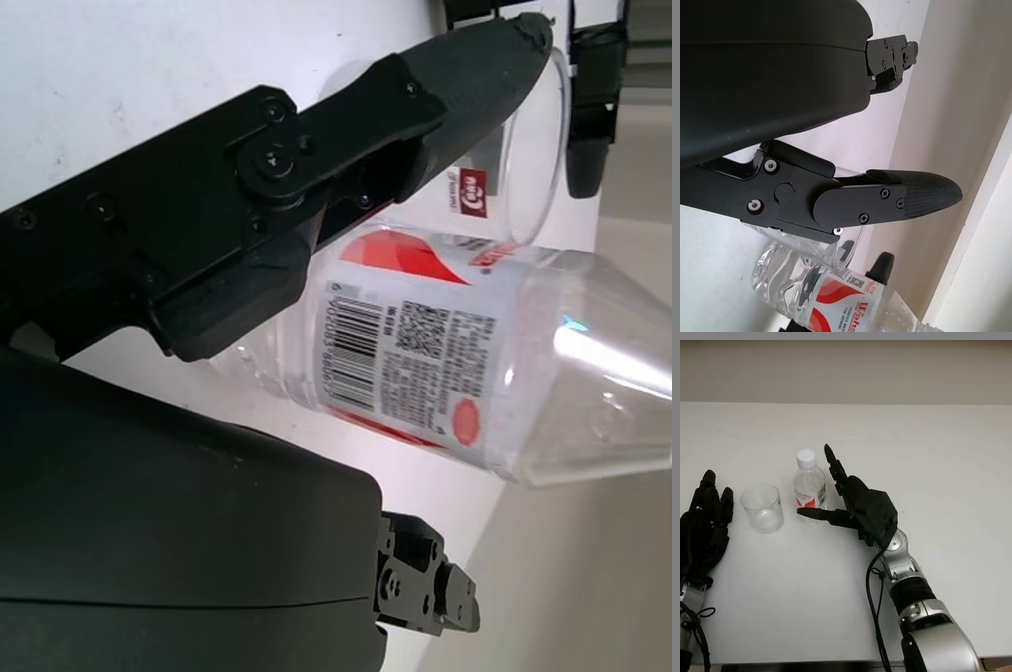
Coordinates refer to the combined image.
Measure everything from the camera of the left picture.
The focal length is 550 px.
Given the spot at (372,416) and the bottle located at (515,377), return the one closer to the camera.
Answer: the bottle located at (515,377)
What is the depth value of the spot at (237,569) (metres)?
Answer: 0.068 m
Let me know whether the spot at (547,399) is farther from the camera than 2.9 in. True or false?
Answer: true
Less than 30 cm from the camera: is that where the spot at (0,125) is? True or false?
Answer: true
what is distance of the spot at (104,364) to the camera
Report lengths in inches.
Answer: 6.2 in
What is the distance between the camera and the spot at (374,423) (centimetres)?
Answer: 14.3 cm
